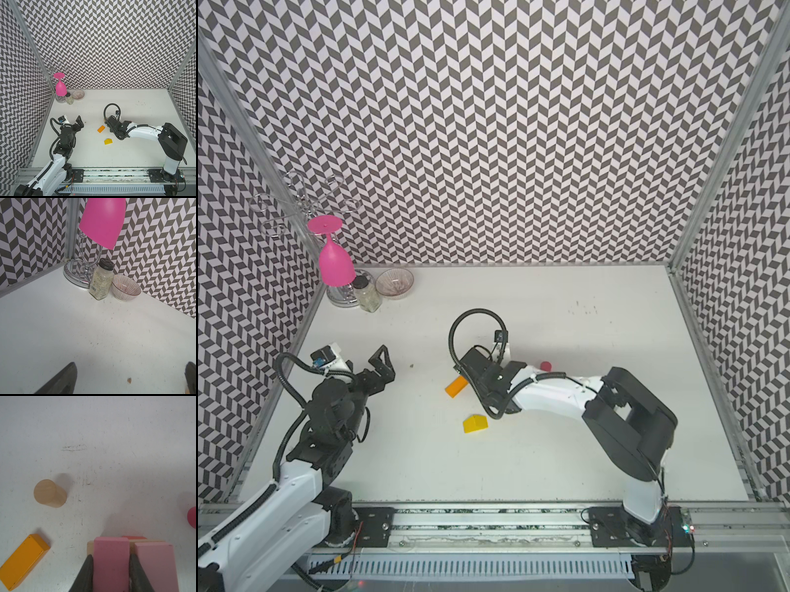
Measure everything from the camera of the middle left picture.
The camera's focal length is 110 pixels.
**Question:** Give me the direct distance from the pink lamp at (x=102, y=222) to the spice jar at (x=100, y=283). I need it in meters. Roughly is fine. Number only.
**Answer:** 0.15

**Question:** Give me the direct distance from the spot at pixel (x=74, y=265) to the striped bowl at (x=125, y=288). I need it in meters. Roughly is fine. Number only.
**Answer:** 0.20

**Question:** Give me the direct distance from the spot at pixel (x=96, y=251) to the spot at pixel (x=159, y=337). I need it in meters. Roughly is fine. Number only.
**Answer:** 0.43

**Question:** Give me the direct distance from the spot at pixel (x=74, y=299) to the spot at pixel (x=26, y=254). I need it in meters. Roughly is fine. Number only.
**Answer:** 0.20

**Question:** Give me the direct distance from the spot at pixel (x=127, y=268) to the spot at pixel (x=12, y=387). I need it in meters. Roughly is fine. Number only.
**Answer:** 0.48

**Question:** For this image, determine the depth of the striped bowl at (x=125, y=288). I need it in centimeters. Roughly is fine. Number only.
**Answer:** 43

